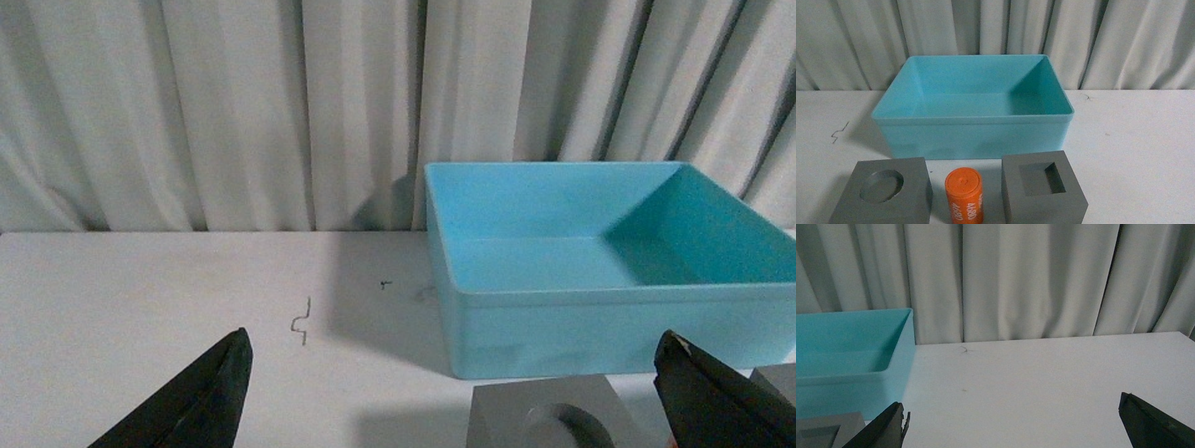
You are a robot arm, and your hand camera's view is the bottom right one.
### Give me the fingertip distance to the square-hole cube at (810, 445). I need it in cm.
33.4 cm

